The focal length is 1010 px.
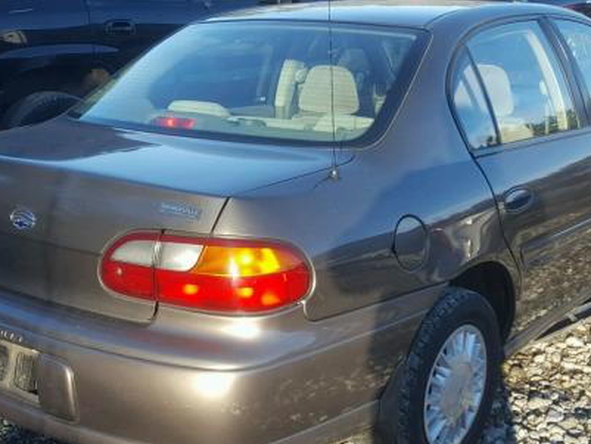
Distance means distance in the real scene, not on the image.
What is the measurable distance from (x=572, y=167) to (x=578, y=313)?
105 centimetres

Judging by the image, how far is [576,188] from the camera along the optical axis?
3875mm

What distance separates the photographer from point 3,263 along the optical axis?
2.95 metres

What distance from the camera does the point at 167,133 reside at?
3312 mm

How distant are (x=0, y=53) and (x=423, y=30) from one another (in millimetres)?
3027

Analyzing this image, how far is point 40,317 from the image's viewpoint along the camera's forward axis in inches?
111

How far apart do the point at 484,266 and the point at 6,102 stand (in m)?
3.37

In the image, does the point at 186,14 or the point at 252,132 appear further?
the point at 186,14

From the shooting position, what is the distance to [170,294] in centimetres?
264

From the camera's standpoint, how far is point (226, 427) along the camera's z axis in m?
2.60

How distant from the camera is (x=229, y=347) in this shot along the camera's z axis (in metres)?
2.59

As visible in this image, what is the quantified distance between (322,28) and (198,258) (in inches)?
55.4

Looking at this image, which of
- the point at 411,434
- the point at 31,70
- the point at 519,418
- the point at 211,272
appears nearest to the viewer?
the point at 211,272

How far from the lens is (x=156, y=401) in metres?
2.61

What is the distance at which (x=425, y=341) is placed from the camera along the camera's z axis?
3.08 metres

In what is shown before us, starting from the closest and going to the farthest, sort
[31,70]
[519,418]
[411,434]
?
[411,434], [519,418], [31,70]

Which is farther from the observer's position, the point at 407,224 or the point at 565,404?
the point at 565,404

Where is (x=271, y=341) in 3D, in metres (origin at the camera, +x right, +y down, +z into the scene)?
(-0.06, 0.31, 2.62)

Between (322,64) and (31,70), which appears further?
(31,70)

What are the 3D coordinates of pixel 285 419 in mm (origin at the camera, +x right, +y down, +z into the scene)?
(-28, 531, 2699)

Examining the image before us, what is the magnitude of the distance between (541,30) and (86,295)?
2273mm

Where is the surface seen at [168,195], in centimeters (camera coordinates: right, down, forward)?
(-34, -7, 268)

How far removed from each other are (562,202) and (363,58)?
3.12ft
